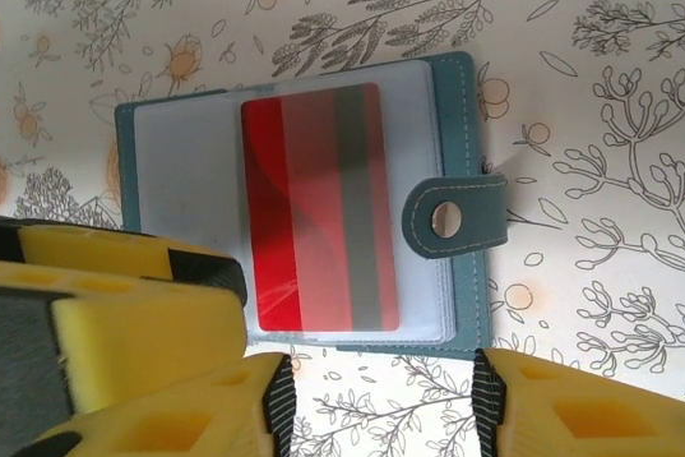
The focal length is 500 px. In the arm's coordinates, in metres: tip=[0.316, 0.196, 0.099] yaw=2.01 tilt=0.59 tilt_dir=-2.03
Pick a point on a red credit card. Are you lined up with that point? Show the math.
Red credit card: at (313, 144)
Spot straight below the gripper: (473, 291)
Gap right in the image ≈ -0.056 m
Gap up in the image ≈ 0.051 m
Image right, in the arm's axes = (cos(yaw), sin(yaw)) = (cos(2.01), sin(2.01)) = (-0.425, 0.905)
Image up, in the arm's axes = (-sin(yaw), cos(yaw)) = (-0.905, -0.425)
Move = gap right × image right + gap up × image up = -0.056 × (-0.425, 0.905) + 0.051 × (-0.905, -0.425) = (-0.022, -0.072) m
Target = tip + move = (0.316, 0.196) + (-0.022, -0.072) = (0.294, 0.124) m
Length of the move = √((-0.022)² + (-0.072)²) = 0.075 m
Lined up (within 0.02 m)? 0.075 ≥ 0.02, so no
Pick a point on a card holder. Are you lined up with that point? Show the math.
Card holder: at (315, 178)
Spot straight below the gripper: (473, 291)
Gap right in the image ≈ -0.056 m
Gap up in the image ≈ 0.039 m
Image right, in the arm's axes = (cos(yaw), sin(yaw)) = (cos(2.01), sin(2.01)) = (-0.425, 0.905)
Image up, in the arm's axes = (-sin(yaw), cos(yaw)) = (-0.905, -0.425)
Move = gap right × image right + gap up × image up = -0.056 × (-0.425, 0.905) + 0.039 × (-0.905, -0.425) = (-0.011, -0.067) m
Target = tip + move = (0.316, 0.196) + (-0.011, -0.067) = (0.305, 0.129) m
Length of the move = √((-0.011)² + (-0.067)²) = 0.068 m
Lined up (within 0.02 m)? 0.068 ≥ 0.02, so no
